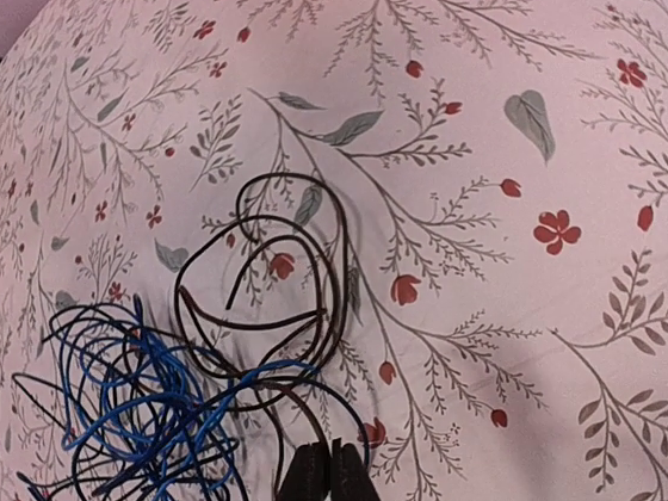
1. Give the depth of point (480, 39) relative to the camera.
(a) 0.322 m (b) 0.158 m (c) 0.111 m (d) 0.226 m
(b) 0.158 m
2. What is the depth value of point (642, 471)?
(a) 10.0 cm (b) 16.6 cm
(a) 10.0 cm
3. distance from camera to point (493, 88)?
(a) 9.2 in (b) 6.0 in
(b) 6.0 in
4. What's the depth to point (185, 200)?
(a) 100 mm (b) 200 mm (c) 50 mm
(b) 200 mm
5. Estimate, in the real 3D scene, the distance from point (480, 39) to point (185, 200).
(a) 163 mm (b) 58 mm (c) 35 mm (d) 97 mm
(a) 163 mm
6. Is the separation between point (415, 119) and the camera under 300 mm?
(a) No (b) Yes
(b) Yes
